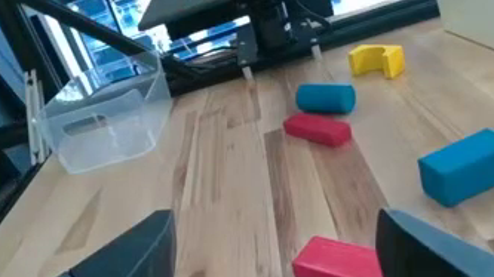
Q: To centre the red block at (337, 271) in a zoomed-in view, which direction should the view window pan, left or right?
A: right
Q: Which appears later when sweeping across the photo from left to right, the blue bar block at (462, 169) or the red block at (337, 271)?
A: the blue bar block
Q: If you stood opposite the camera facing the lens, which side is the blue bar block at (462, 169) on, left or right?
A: left
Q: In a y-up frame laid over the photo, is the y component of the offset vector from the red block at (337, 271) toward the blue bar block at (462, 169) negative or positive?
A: positive
